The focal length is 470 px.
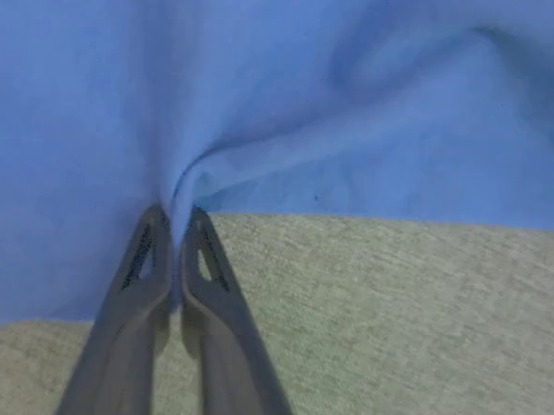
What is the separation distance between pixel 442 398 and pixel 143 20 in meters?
0.11

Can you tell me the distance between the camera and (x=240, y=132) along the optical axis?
9.9cm

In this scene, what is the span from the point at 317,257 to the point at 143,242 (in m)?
0.04

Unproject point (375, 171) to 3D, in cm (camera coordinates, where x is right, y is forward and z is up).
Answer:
(2.1, 11.0, 0.8)

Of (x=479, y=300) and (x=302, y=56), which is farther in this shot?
(x=479, y=300)

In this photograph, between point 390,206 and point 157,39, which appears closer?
point 157,39

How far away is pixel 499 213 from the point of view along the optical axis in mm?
121

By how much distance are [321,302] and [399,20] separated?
0.06 metres

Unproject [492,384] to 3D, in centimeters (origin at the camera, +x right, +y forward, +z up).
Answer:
(4.9, 12.7, -4.1)

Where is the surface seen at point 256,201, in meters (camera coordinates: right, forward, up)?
(-0.004, 0.104, 0.001)

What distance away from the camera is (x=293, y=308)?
11.1 cm

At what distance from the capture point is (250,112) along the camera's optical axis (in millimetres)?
99

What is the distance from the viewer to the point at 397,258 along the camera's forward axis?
11.6 cm

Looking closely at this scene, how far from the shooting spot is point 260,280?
10.8 centimetres

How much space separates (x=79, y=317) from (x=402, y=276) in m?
0.07

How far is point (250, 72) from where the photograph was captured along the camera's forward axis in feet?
0.32

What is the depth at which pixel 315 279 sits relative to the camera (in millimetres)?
111

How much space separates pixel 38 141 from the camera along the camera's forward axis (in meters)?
0.09

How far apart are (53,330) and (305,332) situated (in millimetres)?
57

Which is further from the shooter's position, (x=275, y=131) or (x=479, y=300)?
(x=479, y=300)

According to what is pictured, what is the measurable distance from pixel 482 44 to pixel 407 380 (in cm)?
7.7
